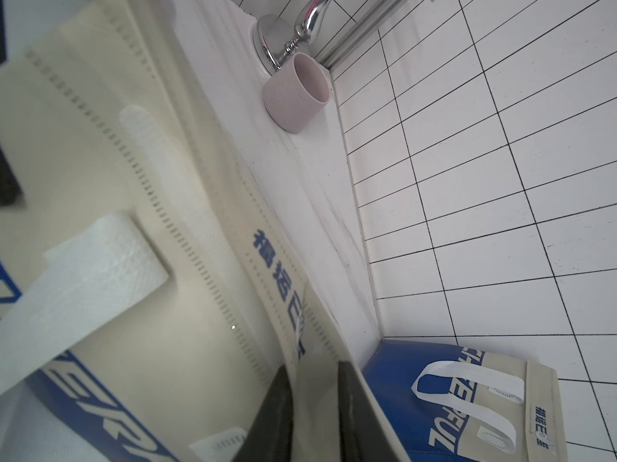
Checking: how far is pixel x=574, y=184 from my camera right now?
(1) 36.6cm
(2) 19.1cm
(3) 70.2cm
1

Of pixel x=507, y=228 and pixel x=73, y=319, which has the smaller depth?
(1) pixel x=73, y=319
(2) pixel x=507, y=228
1

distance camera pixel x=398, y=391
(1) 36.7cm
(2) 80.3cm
1

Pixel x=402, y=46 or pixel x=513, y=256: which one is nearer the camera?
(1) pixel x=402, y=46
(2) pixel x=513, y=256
2

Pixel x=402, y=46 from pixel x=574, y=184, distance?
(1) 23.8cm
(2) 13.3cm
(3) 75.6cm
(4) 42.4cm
4

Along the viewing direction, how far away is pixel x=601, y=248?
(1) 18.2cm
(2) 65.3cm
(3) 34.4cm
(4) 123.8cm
3

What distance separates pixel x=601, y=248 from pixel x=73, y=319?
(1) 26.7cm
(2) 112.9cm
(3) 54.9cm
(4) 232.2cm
3

